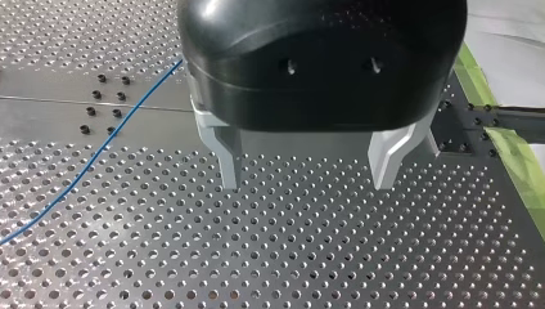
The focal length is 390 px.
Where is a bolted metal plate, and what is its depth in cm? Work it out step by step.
Location: (153, 241)
Endpoints: (35, 227), (518, 227)
Size in pixels = 518 − 35 = 483 px
Physical size ≈ 53.4 cm
Distance from the camera = focal length × physical size / size in pixels = 390 × 53.4 / 483 = 43.1 cm
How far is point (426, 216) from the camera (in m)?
0.46
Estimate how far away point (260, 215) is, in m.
0.43
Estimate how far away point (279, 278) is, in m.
0.39
